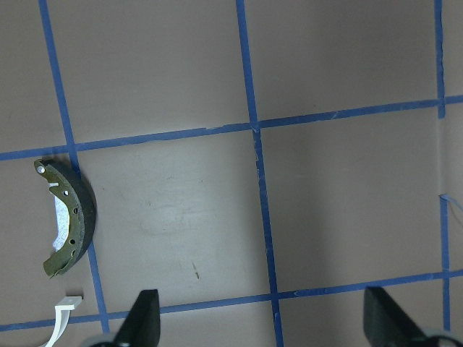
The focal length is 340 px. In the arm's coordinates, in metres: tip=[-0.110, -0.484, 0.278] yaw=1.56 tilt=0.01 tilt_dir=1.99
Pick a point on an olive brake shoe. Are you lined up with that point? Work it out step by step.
Olive brake shoe: pixel (75, 216)
Going straight down, the gripper lands at: (241, 194)
Offset right in the picture ≈ -0.215 m
Offset up in the picture ≈ -0.020 m
Picture right, in the arm's axes = (cos(yaw), sin(yaw)) = (cos(1.56), sin(1.56)) = (0.011, 1.000)
Picture up, in the arm's axes = (-sin(yaw), cos(yaw)) = (-1.000, 0.011)
Move = offset right × picture right + offset up × picture up = -0.215 × (0.011, 1.000) + (-0.020) × (-1.000, 0.011) = (0.018, -0.215) m
Target = tip + move = (-0.110, -0.484) + (0.018, -0.215) = (-0.092, -0.699) m
Distance to move = √(0.018² + (-0.215)²) = 0.216 m
Lined up (within 0.02 m)? 0.216 ≥ 0.02, so no
